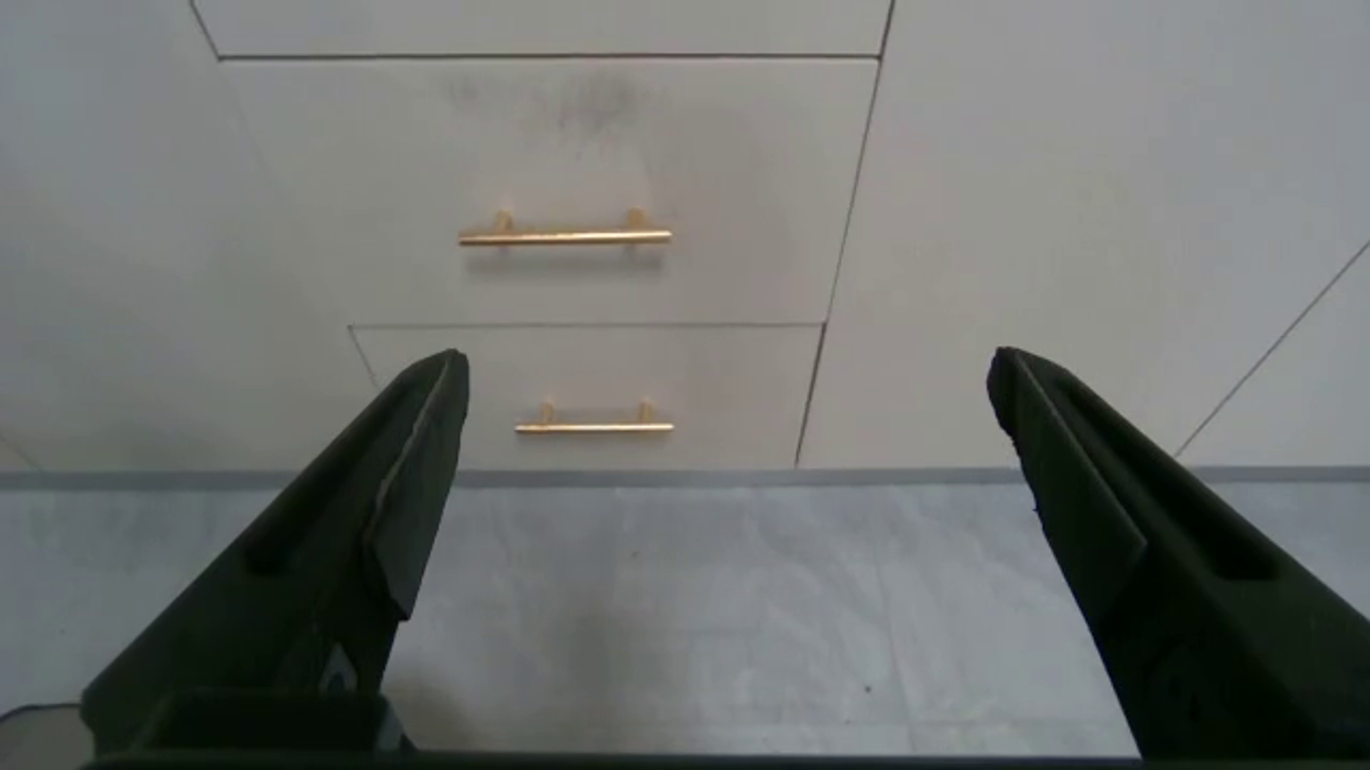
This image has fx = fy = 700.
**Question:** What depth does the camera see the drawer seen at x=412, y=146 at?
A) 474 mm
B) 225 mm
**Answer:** A) 474 mm

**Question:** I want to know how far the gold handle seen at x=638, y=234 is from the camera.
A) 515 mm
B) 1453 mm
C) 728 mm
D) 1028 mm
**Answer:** A) 515 mm

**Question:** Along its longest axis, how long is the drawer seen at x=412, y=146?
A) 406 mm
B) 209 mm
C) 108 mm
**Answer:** A) 406 mm

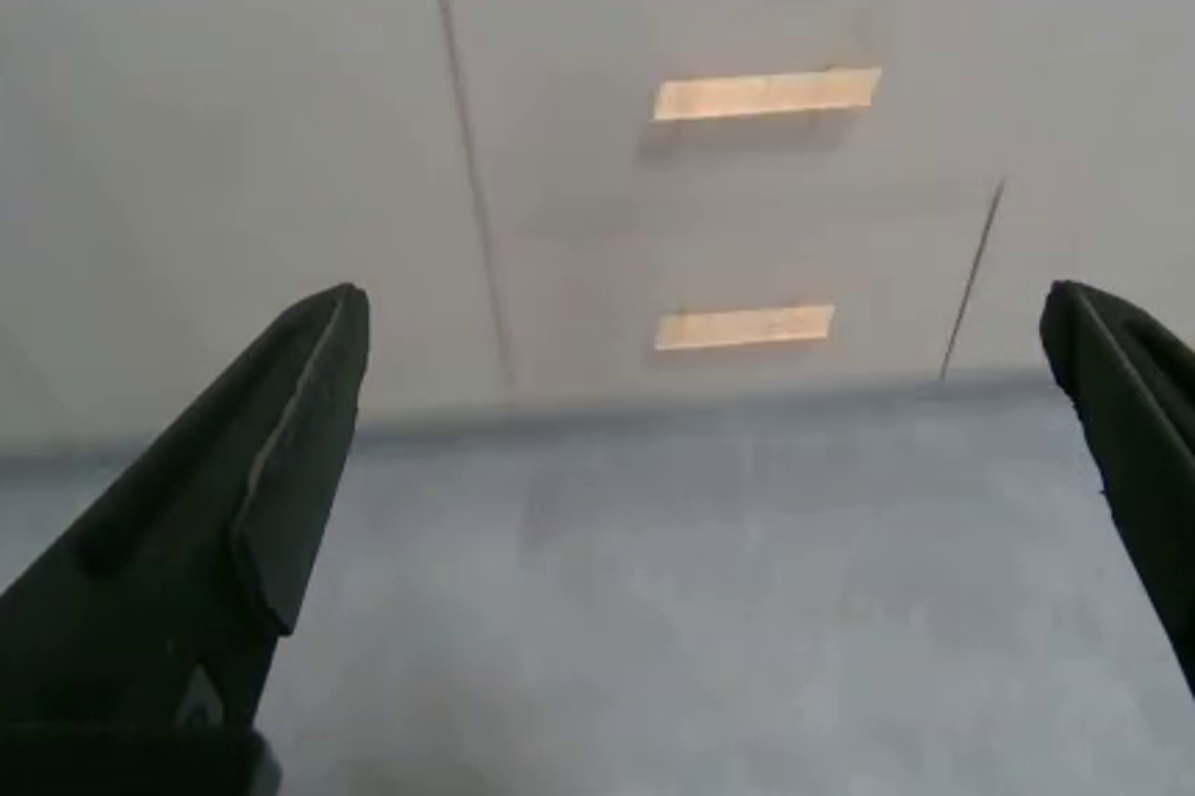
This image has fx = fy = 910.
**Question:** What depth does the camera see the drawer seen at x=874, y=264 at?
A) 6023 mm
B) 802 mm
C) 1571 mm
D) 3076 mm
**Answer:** B) 802 mm

